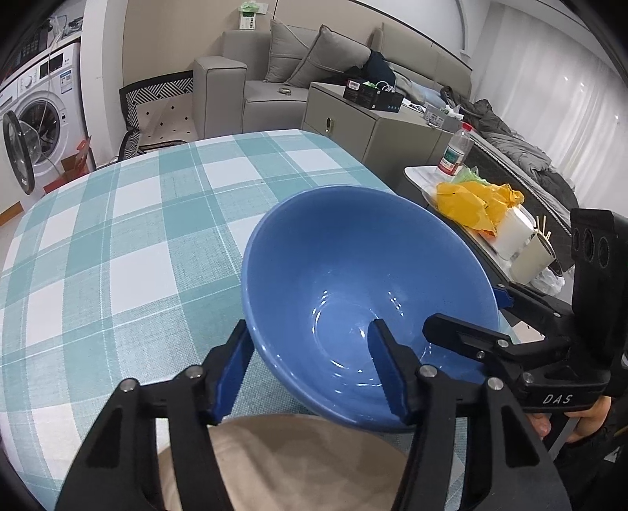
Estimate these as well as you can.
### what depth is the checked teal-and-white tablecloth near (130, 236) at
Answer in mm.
225 mm

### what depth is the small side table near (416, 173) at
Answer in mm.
682 mm

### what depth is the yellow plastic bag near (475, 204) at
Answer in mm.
448 mm

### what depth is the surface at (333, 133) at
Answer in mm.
785 mm

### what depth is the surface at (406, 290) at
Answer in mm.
193 mm

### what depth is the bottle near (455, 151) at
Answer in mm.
612 mm

